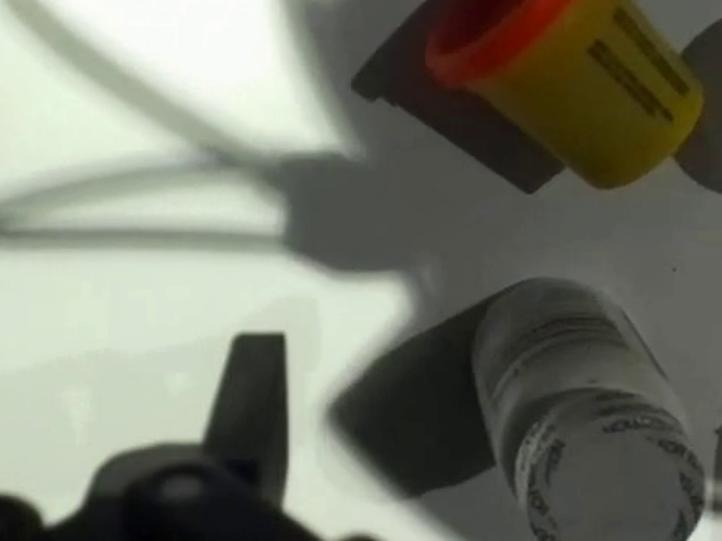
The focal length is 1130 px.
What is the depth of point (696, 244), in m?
0.320
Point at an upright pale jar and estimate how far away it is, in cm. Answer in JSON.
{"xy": [609, 473], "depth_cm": 24.3}
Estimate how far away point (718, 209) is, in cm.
31.7
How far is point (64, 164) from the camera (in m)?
0.308
